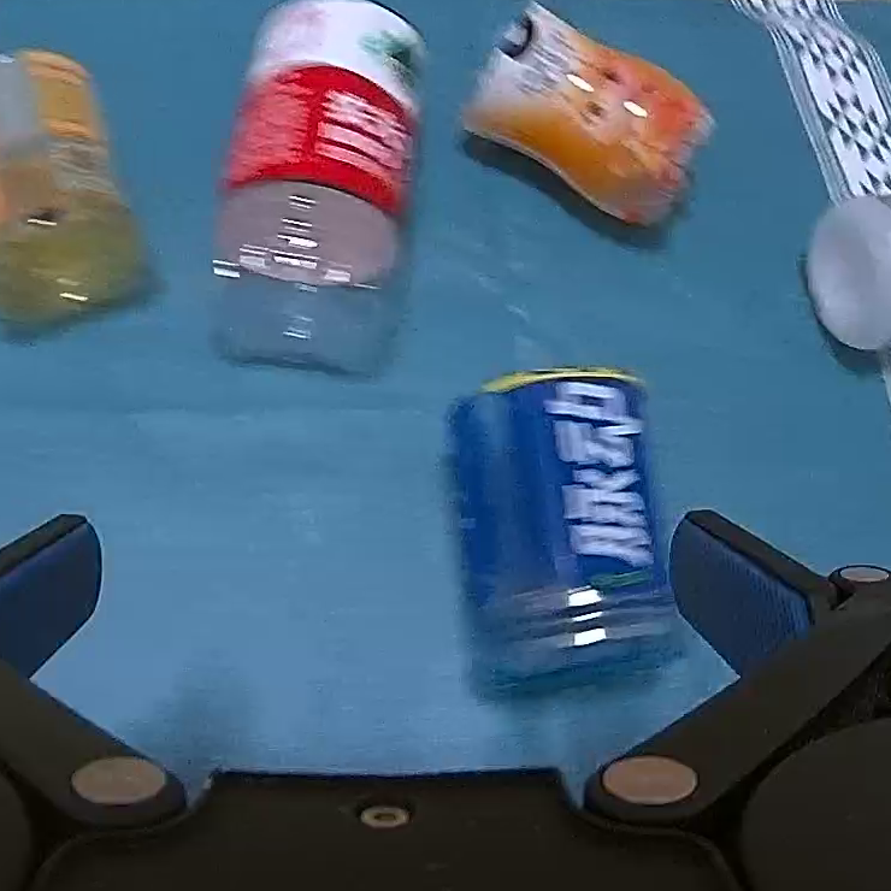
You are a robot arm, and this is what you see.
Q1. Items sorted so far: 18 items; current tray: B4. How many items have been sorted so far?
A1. So far, 18 items have been sorted.

Q2. Between the object @ (585, 111) and the object @ (41, 195), which is further from where the shot was taken?
A2. The object @ (585, 111)

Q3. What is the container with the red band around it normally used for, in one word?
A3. Storage

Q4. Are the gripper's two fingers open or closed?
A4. The gripper's fingers are open, with a wide gap between them.

Q5. From end to end, how long is the object @ (585, 111)? A rough figure will do. Don't use digits.
A5. Eighty-four millimetres

Q6. In three-dimensional space, how far apart are the object @ (41, 195) and the red-labelled cup @ (318, 182)? A rough figure will do. Don't use digits.
A6. Eighty-seven millimetres

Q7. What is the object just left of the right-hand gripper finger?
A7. A blue cylindrical container with white lettering

